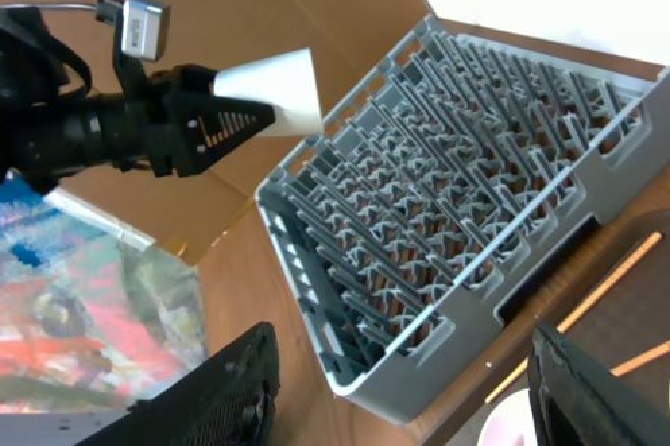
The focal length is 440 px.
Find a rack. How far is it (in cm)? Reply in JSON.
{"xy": [483, 204], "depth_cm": 56.9}
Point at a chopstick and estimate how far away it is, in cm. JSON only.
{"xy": [604, 291], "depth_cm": 42.9}
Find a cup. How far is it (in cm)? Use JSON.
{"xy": [279, 89], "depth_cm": 35.8}
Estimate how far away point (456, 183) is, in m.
0.624
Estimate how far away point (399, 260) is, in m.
0.606
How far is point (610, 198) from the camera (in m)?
0.457
